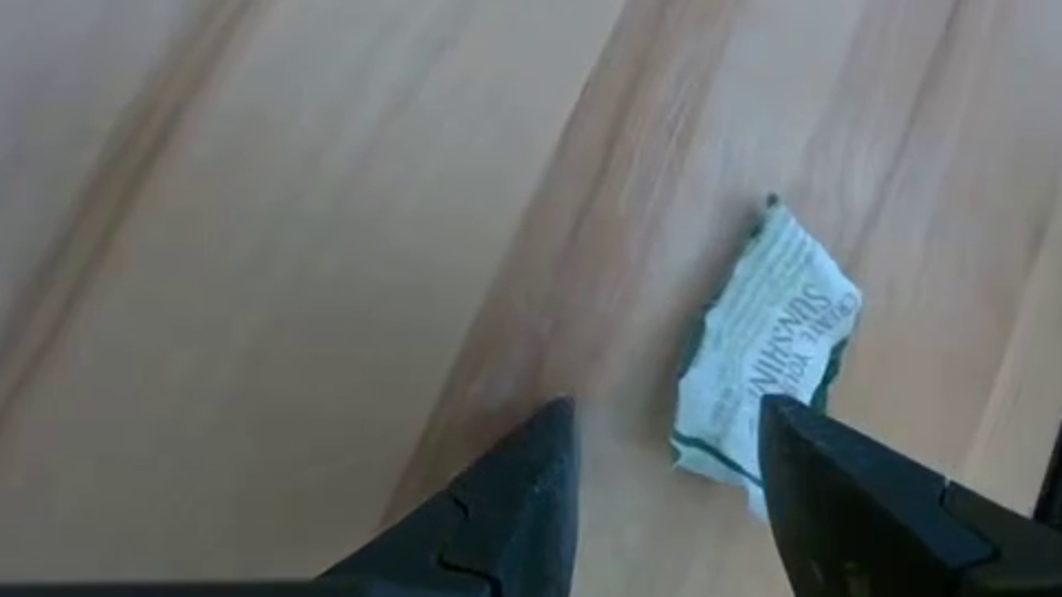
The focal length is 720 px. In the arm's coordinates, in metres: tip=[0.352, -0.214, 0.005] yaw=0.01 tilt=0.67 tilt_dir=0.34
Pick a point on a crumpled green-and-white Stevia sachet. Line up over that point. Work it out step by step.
Crumpled green-and-white Stevia sachet: at (772, 357)
Where the gripper would land: (661, 418)
Error right in the picture ≈ 0.020 m
Error up in the picture ≈ 0.008 m
Picture right, in the arm's axes = (cos(yaw), sin(yaw)) = (cos(0.01), sin(0.01)) = (1.000, 0.010)
Picture up, in the arm's axes = (-sin(yaw), cos(yaw)) = (-0.010, 1.000)
Move = error right × picture right + error up × picture up = 0.020 × (1.000, 0.010) + 0.008 × (-0.010, 1.000) = (0.020, 0.008) m
Target = tip + move = (0.352, -0.214) + (0.020, 0.008) = (0.372, -0.206) m
Distance to move = √(0.020² + 0.008²) = 0.022 m
Lined up already (within 0.02 m)? 0.022 ≥ 0.02, so no
